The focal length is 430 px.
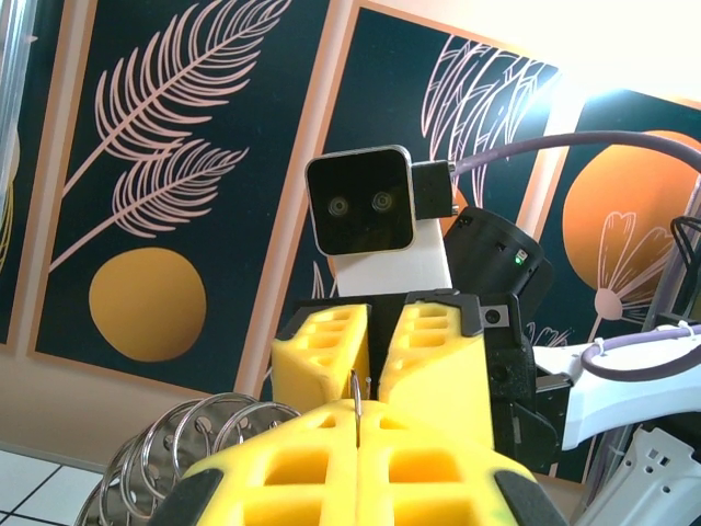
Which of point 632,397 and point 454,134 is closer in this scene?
point 632,397

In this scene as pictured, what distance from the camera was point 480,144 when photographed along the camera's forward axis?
63.3cm

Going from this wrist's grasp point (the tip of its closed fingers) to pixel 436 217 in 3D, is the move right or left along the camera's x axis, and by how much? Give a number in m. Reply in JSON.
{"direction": "right", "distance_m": 0.035}

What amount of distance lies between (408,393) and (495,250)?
0.536 feet

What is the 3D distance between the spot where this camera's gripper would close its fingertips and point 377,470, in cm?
3.0

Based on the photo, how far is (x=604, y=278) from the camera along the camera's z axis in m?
0.668

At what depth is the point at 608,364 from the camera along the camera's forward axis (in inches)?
12.34

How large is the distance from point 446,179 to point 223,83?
53.6 centimetres

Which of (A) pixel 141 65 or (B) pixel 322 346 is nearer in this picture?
(B) pixel 322 346

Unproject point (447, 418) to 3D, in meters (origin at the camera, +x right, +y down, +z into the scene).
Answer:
(0.025, 0.038, 0.108)

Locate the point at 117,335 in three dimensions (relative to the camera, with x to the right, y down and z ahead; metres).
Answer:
(-0.354, 0.108, 0.661)

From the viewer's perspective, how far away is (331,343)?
13.3cm

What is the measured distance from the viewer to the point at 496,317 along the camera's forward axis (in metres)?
0.185

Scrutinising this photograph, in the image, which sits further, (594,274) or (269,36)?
(594,274)

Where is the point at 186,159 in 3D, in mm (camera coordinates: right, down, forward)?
(-234, -154, 626)

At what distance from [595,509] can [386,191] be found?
39.3cm

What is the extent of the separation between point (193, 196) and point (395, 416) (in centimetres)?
61.4

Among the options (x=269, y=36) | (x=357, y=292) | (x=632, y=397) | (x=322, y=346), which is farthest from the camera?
(x=269, y=36)

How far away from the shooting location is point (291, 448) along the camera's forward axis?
72 millimetres

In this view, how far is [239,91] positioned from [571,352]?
1.749 feet

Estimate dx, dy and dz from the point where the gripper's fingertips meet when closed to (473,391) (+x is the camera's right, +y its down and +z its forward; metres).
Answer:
(0.032, -0.001, 0.021)

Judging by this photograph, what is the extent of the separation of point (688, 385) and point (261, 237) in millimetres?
520

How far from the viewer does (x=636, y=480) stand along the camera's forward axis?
375 millimetres

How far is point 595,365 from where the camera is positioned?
0.307m

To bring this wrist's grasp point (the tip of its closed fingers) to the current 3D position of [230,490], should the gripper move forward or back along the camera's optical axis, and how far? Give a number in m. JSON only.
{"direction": "back", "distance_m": 0.034}

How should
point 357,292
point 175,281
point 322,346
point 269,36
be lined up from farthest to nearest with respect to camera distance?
point 175,281 → point 269,36 → point 357,292 → point 322,346

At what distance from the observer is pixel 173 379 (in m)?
0.673
